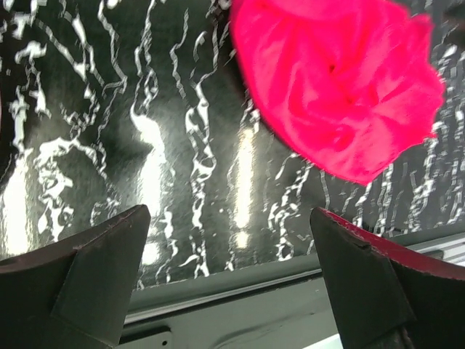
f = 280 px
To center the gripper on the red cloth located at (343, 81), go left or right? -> right
